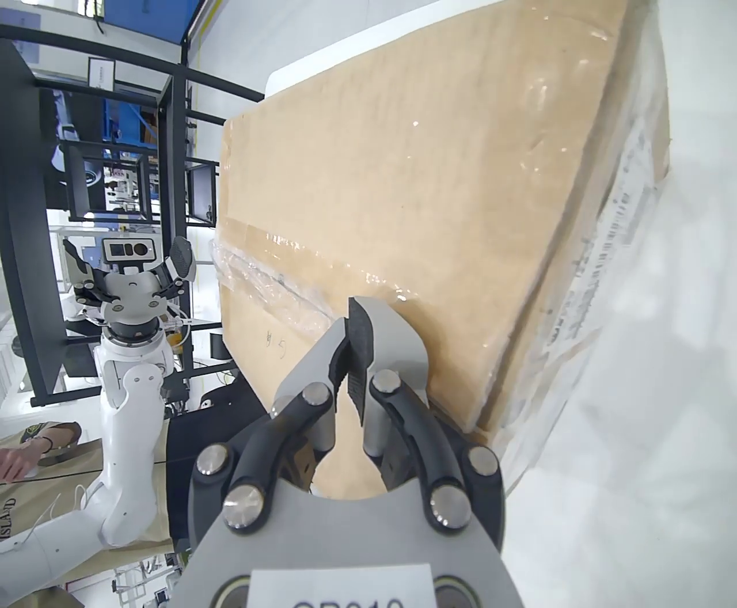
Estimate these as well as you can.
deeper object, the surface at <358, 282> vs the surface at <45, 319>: The surface at <45, 319>.
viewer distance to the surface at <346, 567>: 0.048 m.
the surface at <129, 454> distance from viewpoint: 0.432 m.
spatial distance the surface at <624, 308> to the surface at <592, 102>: 0.165 m.
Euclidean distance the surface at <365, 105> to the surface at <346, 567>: 0.137 m.
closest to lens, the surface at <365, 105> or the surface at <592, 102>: The surface at <592, 102>.
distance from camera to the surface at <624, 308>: 0.171 m.
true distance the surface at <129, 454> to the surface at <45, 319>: 0.545 m.
